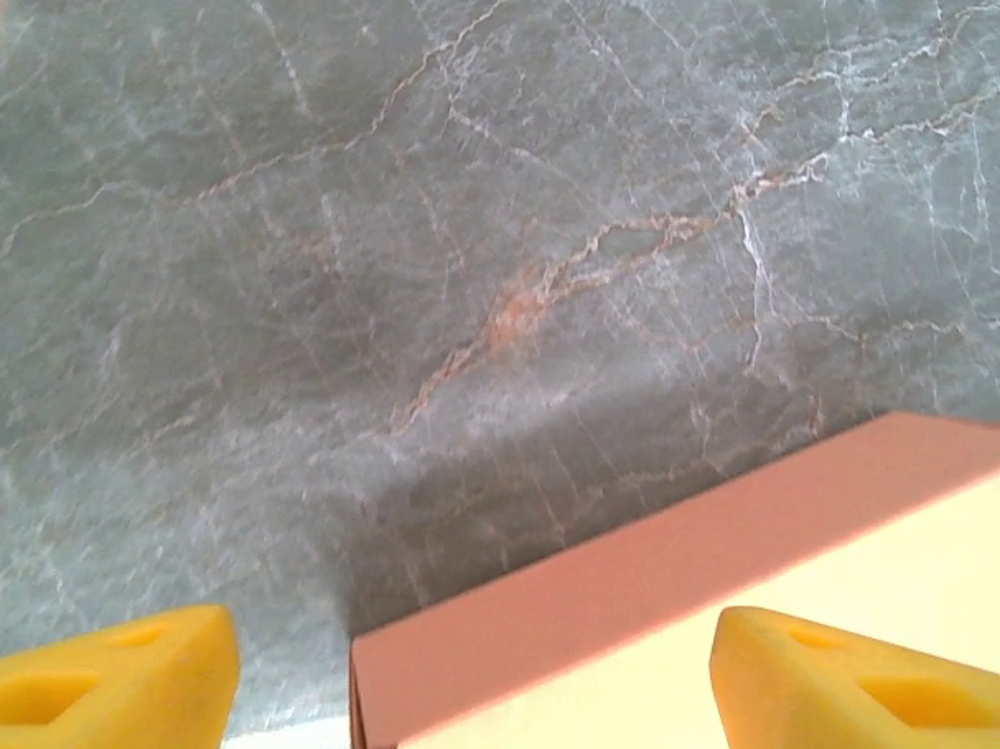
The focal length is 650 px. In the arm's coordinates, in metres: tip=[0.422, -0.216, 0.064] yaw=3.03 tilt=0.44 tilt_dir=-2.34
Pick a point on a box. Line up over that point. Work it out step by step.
Box: at (559, 675)
Going straight down, the gripper lands at: (410, 531)
Error right in the image ≈ 0.018 m
Error up in the image ≈ -0.015 m
Image right, in the arm's axes = (cos(yaw), sin(yaw)) = (cos(3.03), sin(3.03)) = (-0.994, 0.111)
Image up, in the arm's axes = (-sin(yaw), cos(yaw)) = (-0.111, -0.994)
Move = error right × image right + error up × image up = 0.018 × (-0.994, 0.111) + (-0.015) × (-0.111, -0.994) = (-0.016, 0.017) m
Goal = tip + move = (0.422, -0.216) + (-0.016, 0.017) = (0.406, -0.199) m
Distance to move = √((-0.016)² + 0.017²) = 0.023 m
Already lined up (within 0.02 m)? 0.023 ≥ 0.02, so no
